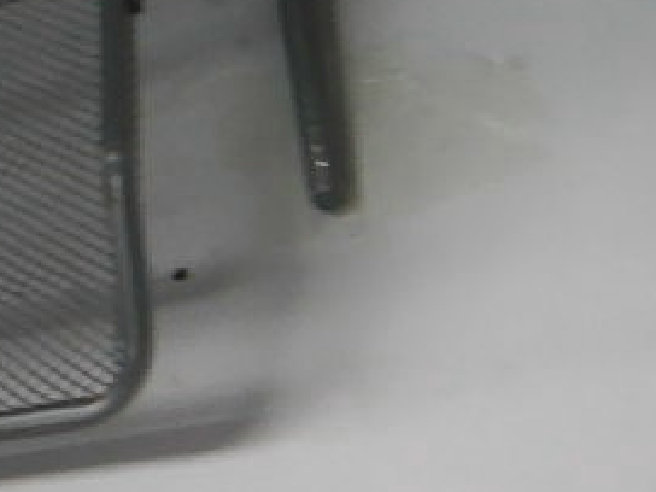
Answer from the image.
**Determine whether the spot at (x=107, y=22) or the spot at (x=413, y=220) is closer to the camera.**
The spot at (x=107, y=22) is nearer the lens.

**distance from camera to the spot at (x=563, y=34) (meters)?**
It's roughly 0.288 m from the lens.

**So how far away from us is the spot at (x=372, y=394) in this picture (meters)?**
Close to 0.281 m.

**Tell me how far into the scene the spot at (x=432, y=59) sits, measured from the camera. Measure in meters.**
Around 0.302 m.

